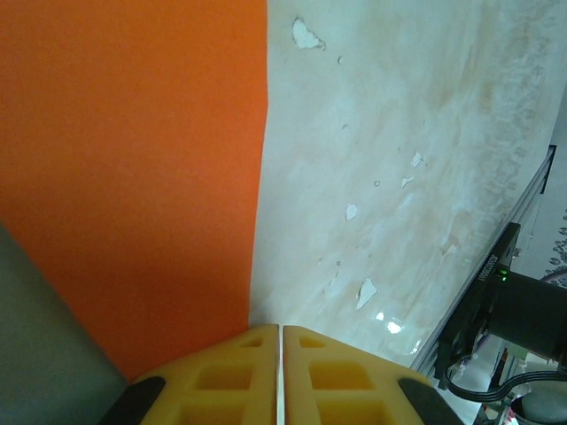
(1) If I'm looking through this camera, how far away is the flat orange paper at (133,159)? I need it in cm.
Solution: around 5.6 centimeters
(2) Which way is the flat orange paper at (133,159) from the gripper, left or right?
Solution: left
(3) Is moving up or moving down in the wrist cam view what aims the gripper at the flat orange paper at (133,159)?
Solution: up
